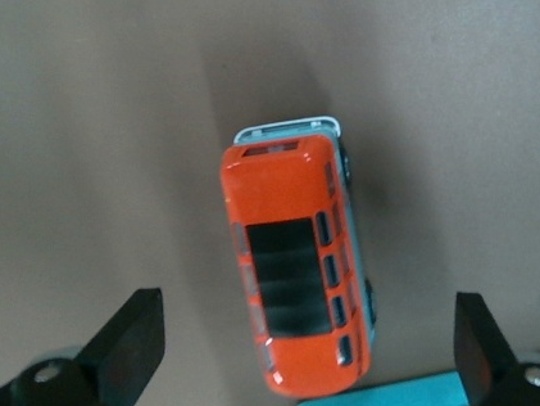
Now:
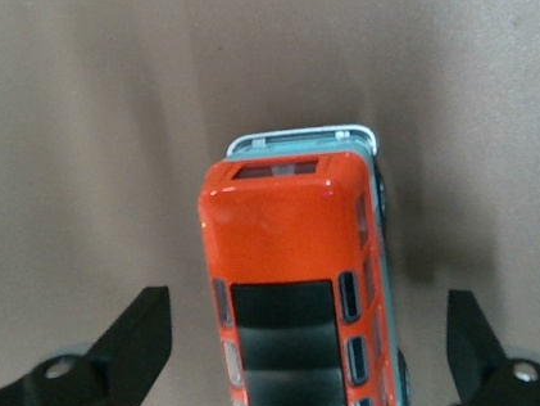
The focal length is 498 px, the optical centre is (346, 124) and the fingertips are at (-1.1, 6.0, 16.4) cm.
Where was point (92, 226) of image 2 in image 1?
[134, 202]
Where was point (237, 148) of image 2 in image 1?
[242, 137]
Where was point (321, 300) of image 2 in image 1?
[305, 231]
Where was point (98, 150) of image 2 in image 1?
[136, 145]
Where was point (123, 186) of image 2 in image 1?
[156, 170]
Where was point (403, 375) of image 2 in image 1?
[369, 294]
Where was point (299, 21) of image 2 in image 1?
[280, 44]
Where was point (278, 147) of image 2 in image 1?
[271, 134]
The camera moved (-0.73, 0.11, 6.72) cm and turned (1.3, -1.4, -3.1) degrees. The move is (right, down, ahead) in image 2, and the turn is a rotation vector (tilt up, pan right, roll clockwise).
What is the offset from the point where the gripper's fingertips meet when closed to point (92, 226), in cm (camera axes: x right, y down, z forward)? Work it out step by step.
In image 1: (134, 202)
Lens distortion: small
With the camera's turn undone = (134, 202) rotated by (-1.3, 1.4, 3.1) degrees = (143, 202)
Disparity in x = 143 - 92 = 51 px
Pixels from centre = 143 - 346 = -203 px
Depth = (focal length * move right - pixels from centre * move ahead) / disparity = (498 * (-0.73) - (-203) * 6.72) / 51 = (-363.54 - (-1364.16)) / 51 = 1000.62 / 51 = 19.6 cm
Right of the camera = (x - centre x) * depth / focal length = (92 - 346) * 19.6 / 498 = -10.0 cm
Down from the camera = (y - centre y) * depth / focal length = (226 - 124) * 19.6 / 498 = 4.0 cm
From the fingertips = (right, down, depth) - fingertips = (-10.0, 4.0, 19.6) - (-1.1, 6.0, 16.4) = (-8.9, -2.0, 3.2) cm
If I closed now, would that point be between the fingertips? no
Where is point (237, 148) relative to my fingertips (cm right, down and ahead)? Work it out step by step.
In image 1: (242, 137)
Lens distortion: small, but the shift is too small to rely on once the turn is undone
Depth: about 16.7 cm
Right of the camera = (x - centre x) * depth / focal length = (237 - 346) * 16.7 / 498 = -3.7 cm
Down from the camera = (y - centre y) * depth / focal length = (148 - 124) * 16.7 / 498 = 0.8 cm
From the fingertips = (right, down, depth) - fingertips = (-3.7, 0.8, 16.7) - (-1.1, 6.0, 16.4) = (-2.6, -5.2, 0.3) cm
If I closed now, would that point be between the fingertips? no
